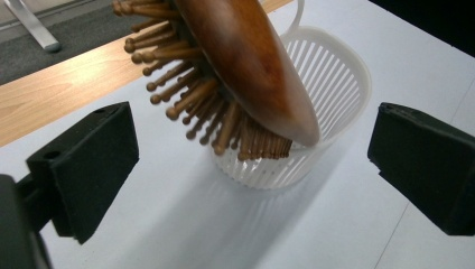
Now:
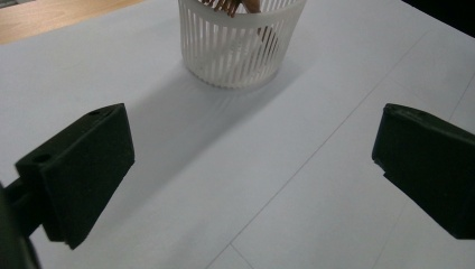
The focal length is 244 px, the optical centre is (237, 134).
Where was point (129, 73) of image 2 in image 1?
[148, 174]
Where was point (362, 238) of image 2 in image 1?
out of view
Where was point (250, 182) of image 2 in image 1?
out of view
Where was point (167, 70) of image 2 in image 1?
[191, 164]
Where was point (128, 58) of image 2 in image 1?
[145, 152]
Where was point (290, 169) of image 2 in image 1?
out of view
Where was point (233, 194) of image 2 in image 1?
out of view
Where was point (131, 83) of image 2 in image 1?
[151, 189]
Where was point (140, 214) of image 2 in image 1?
out of view
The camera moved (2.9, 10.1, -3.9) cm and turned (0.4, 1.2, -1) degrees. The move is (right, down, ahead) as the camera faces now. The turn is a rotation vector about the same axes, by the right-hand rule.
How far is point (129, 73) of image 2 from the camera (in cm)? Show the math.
Match in image 1: (148, 174)
Lens distortion: small
Without the rotation = (148, 174) rotated by (-0.4, -1.2, 1) degrees = (141, 174)
Disparity in y = 174 − 73 = 101 px
Pixels from centre = 174 − 134 = 40 px
Depth = (focal length × move down − pixels from centre × move ahead) ÷ disparity = (244 × 10.1 − 40 × (-3.9)) ÷ 101 = (2464.4 − (-156)) ÷ 101 = 2620.4 ÷ 101 = 25.9 cm
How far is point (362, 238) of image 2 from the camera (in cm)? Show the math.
Match in image 1: out of view, so can't triangulate
Depth ≈ 20.2 cm
